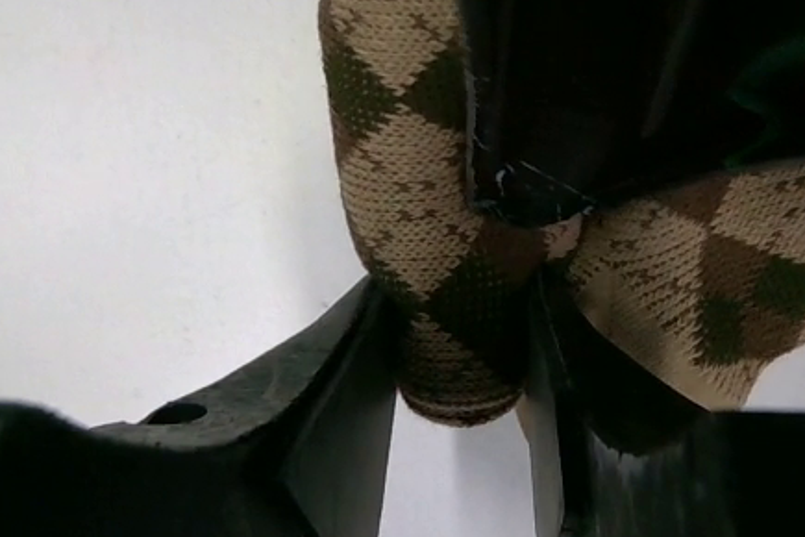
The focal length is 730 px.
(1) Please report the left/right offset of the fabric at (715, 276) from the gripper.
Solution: Right by 4.7 cm
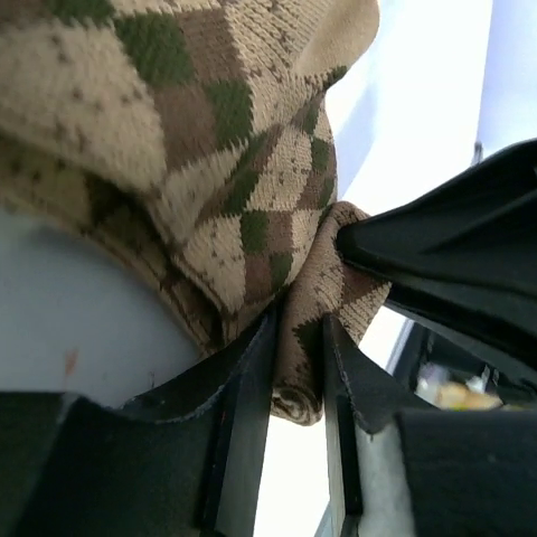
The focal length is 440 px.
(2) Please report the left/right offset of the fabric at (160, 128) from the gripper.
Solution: Left by 2.0 cm
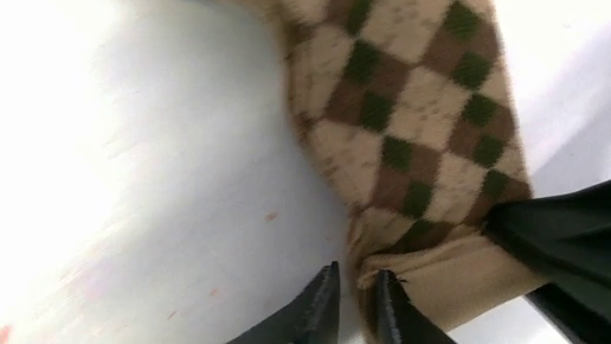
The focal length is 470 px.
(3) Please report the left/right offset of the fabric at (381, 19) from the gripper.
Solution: Right by 0.7 cm
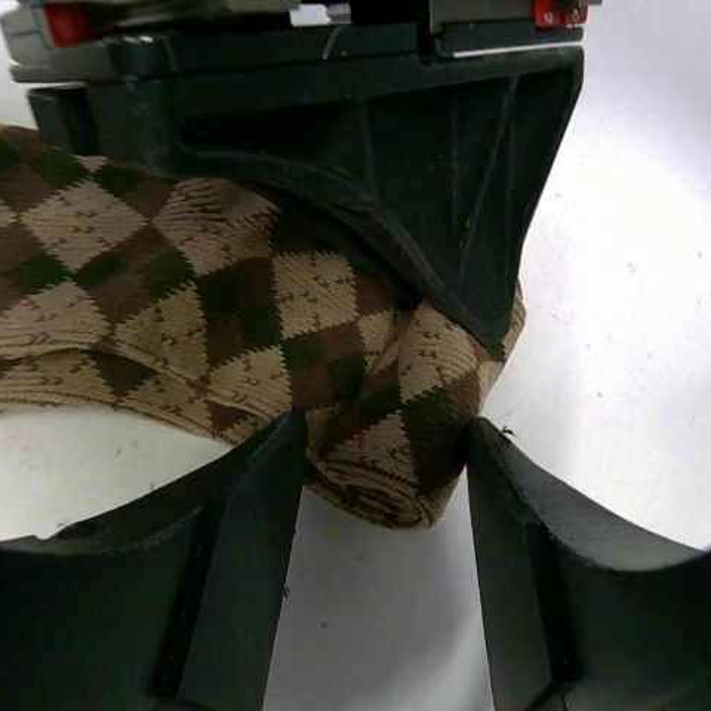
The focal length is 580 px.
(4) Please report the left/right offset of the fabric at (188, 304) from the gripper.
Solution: Left by 5.1 cm
